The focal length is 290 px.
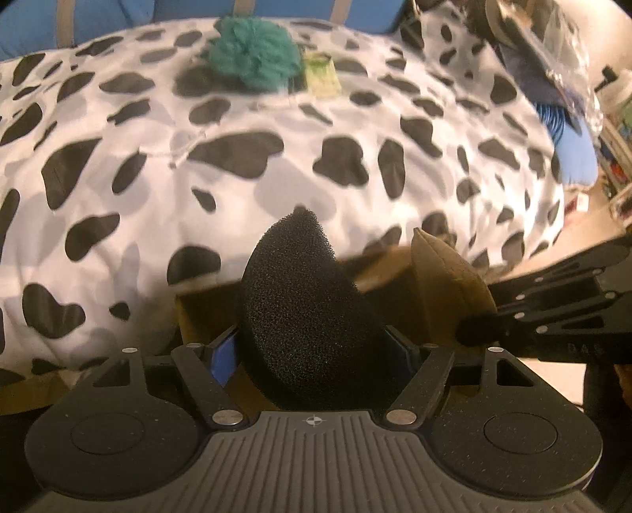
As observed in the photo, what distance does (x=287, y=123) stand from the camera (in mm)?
323

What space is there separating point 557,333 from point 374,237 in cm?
22.5

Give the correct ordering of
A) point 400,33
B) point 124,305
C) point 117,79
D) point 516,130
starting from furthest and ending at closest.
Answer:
point 400,33
point 516,130
point 117,79
point 124,305

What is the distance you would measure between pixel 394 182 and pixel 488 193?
0.185 m

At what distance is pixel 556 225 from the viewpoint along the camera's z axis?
1.527 feet

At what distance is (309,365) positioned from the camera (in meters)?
0.118

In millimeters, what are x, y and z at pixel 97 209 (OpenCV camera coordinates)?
(-193, -48, 207)

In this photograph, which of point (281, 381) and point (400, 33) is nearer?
point (281, 381)

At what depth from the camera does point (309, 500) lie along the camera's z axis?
38 millimetres

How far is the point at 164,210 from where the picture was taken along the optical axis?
23.1cm

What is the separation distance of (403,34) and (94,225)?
76.9cm

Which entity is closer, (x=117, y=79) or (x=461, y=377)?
(x=461, y=377)

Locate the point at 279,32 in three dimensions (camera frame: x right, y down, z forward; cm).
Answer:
(-4.4, -29.9, 29.2)

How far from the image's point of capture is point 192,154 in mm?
267

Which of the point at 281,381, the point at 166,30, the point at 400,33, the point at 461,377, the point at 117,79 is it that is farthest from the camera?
the point at 400,33

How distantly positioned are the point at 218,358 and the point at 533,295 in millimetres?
181

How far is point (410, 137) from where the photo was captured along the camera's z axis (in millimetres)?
365

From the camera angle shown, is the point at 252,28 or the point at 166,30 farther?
the point at 166,30

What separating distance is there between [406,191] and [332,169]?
0.098m

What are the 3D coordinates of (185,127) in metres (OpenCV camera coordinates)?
(-0.145, -0.153, 0.283)

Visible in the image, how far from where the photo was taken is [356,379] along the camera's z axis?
0.120 m

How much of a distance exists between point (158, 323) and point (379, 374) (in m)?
0.216

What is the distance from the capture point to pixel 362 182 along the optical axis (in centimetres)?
30.9
